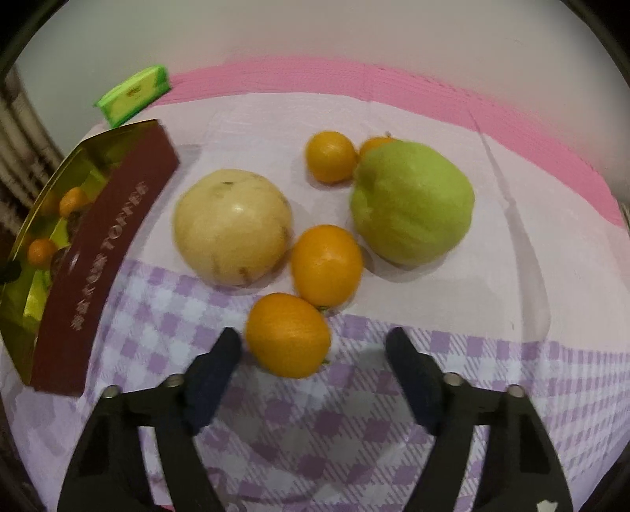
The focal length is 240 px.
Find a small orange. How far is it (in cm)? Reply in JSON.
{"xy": [287, 334], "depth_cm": 9.2}
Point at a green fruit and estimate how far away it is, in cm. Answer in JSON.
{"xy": [412, 203], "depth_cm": 9.1}
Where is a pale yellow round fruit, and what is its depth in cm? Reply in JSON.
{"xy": [232, 221], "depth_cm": 9.8}
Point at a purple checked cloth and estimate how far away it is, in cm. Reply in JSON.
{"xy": [335, 440], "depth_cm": 9.6}
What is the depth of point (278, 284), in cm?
13.1
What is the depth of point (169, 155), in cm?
16.5
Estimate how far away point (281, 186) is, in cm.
16.3
